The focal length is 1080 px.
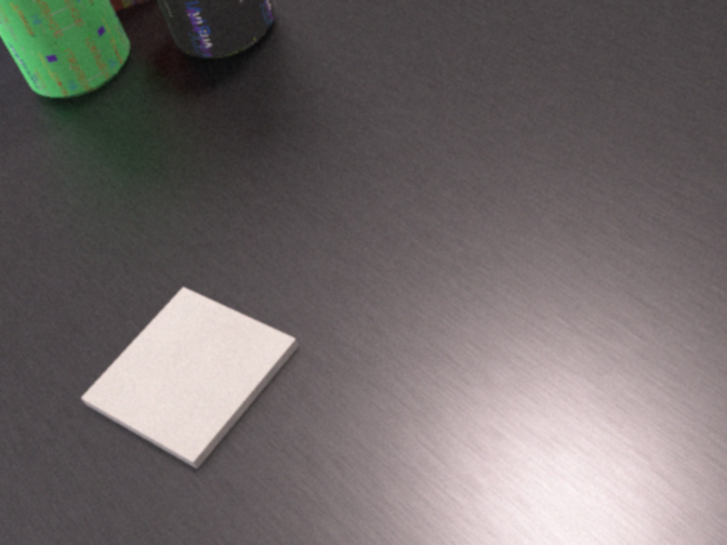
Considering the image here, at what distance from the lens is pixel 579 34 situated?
28.10 inches

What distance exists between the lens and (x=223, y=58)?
0.788 meters

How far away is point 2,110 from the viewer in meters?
0.810

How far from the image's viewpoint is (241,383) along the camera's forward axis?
22.75 inches

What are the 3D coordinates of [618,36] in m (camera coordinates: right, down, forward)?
(0.166, -0.154, 0.703)

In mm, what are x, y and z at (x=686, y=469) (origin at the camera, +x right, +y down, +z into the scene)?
(147, 90, 492)

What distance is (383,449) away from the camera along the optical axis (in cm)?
53.8

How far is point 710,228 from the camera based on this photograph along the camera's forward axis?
58.1 centimetres

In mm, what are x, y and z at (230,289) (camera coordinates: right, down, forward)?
(-77, 10, 634)

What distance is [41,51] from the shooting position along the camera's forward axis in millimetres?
763

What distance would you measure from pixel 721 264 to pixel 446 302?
0.145 m

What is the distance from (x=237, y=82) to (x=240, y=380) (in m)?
0.268

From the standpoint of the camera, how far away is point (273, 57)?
0.775 m

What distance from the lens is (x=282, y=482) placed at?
1.767ft
